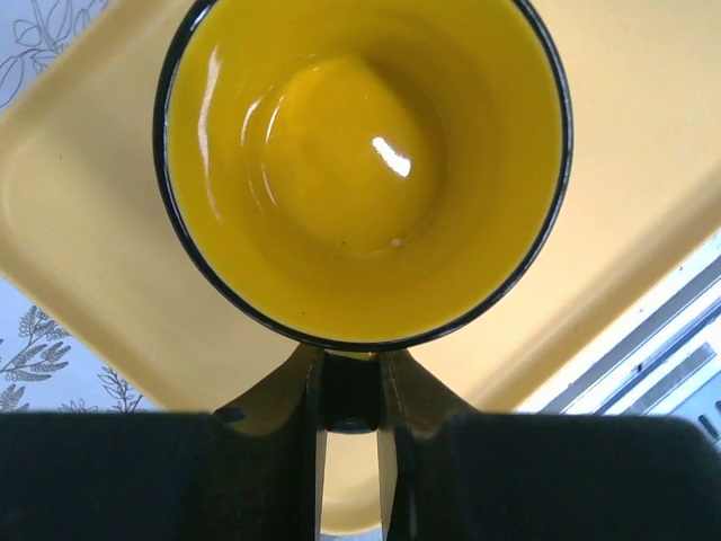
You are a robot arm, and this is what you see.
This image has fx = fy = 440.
1. Find the distance between the spot at (x=193, y=440) and the camera.
3.7 centimetres
2. Find the distance between the spot at (x=411, y=395) and the camera.
8.6 centimetres
3. Find the distance between the spot at (x=125, y=219) and the camera.
16.9 centimetres
4. Find the distance between the spot at (x=27, y=319) and the camera.
17.7 centimetres
5. Find the distance between the spot at (x=582, y=114) and the camera.
18.1 centimetres
6. Find the distance between the spot at (x=74, y=182) and the camera.
16.5 centimetres
7. What's the range from the camera to the spot at (x=239, y=82)?
11.0 centimetres
